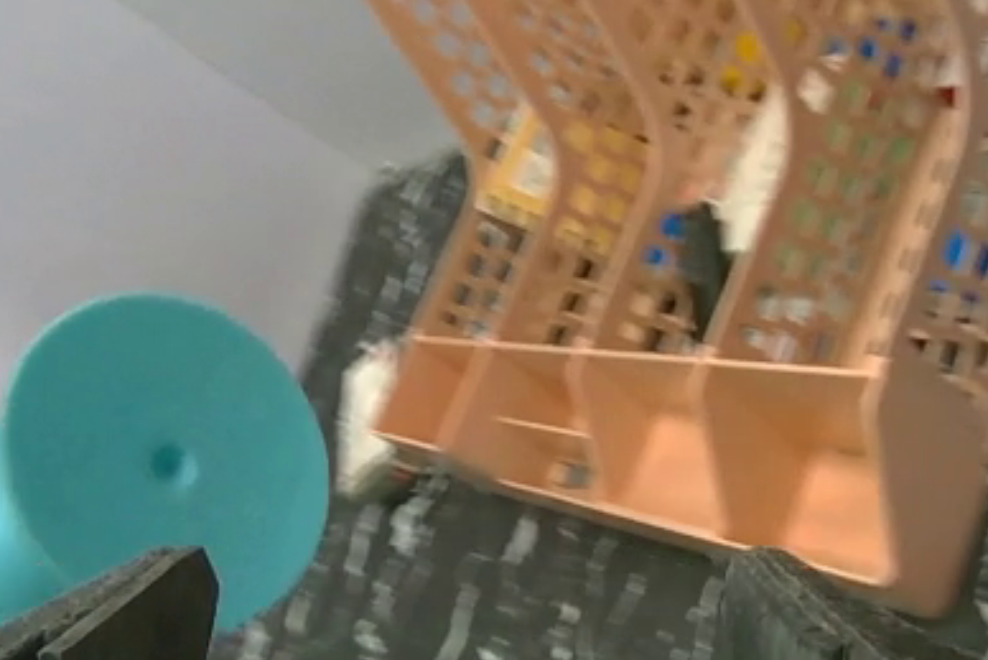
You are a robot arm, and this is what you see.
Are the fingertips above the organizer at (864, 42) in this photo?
no
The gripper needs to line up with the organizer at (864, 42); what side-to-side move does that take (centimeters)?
right 17.0
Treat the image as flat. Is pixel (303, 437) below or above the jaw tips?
above
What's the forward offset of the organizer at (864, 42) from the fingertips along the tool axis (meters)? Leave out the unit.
0.338
